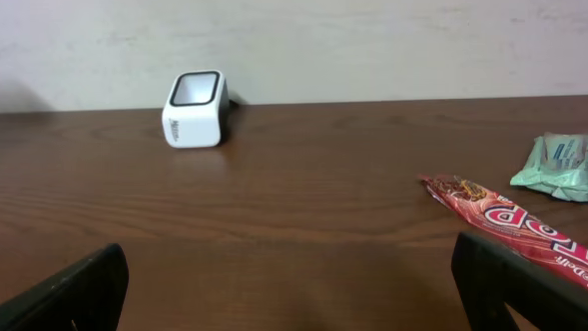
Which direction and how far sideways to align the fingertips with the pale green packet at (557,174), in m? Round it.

0.28 metres right

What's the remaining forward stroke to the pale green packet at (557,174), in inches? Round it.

About 9 inches

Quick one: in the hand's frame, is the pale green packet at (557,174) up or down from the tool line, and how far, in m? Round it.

0.09 metres down

